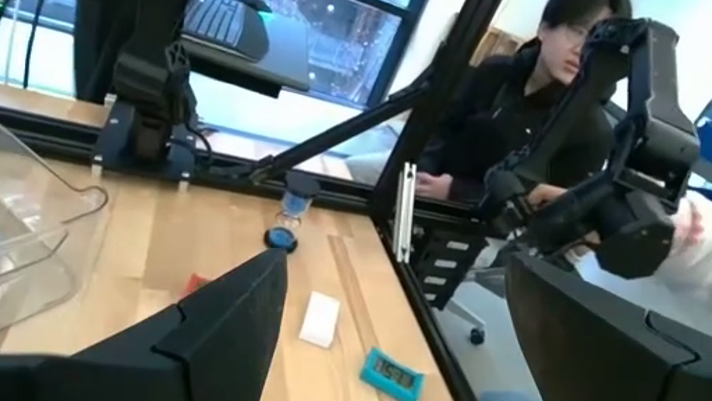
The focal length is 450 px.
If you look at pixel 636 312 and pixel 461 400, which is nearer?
pixel 636 312

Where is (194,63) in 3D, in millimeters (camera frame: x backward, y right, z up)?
(-923, -335, 284)

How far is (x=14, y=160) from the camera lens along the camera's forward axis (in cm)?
52.9

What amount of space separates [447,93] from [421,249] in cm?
29.6

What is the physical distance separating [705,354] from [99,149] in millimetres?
646

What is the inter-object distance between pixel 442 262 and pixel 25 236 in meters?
0.630

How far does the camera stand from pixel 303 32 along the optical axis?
1336 mm

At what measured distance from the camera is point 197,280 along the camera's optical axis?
0.475 metres

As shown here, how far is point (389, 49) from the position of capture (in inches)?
134.52

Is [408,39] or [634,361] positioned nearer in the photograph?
[634,361]

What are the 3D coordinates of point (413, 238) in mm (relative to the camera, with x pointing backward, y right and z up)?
(-825, 103, -69)

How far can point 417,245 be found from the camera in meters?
0.823

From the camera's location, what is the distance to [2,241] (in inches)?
17.06

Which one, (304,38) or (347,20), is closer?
(304,38)

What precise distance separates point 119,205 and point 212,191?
128 mm

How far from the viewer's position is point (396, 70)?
342.0 centimetres

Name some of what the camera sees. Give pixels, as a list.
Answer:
- person (558, 61)

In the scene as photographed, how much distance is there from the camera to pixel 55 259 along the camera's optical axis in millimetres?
443
